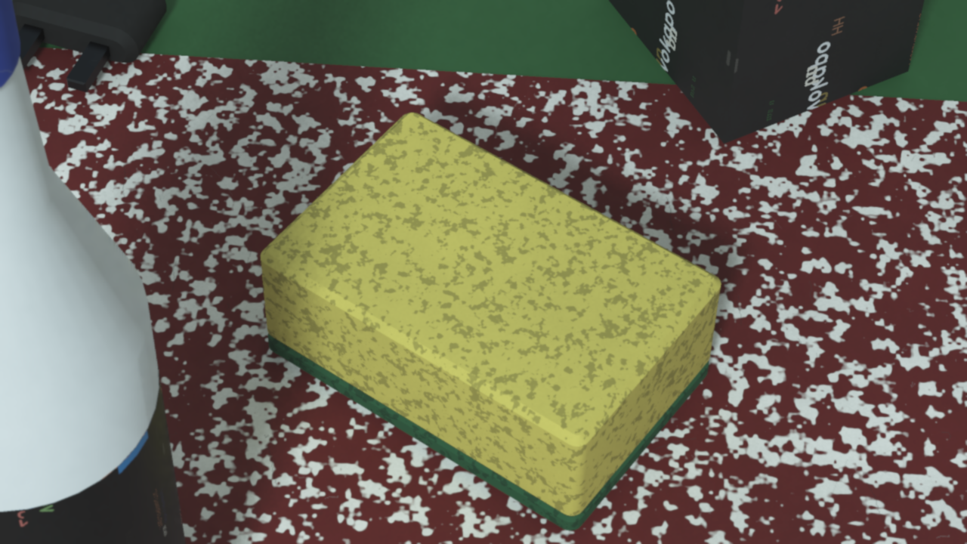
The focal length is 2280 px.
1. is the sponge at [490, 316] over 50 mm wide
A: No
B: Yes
B
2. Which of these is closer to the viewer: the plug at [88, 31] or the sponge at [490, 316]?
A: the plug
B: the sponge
B
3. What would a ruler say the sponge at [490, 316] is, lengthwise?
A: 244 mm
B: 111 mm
B
